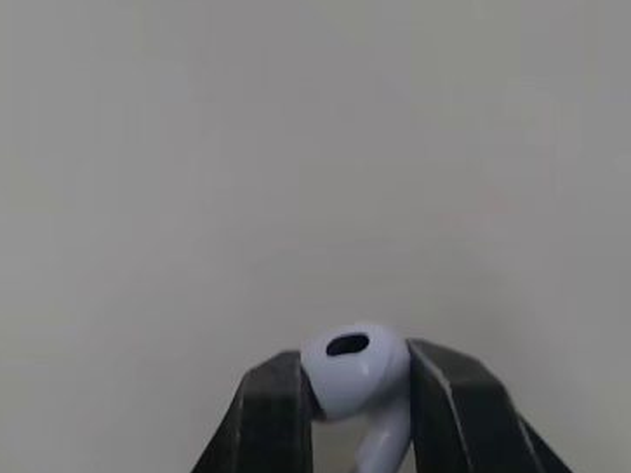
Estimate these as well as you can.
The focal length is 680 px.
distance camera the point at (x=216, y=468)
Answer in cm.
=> I'd estimate 6.9 cm.
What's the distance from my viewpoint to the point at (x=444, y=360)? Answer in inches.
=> Its depth is about 3.4 in.
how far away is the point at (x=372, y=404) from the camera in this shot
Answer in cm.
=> The point at (x=372, y=404) sits about 8.9 cm away.
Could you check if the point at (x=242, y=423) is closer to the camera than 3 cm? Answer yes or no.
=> No
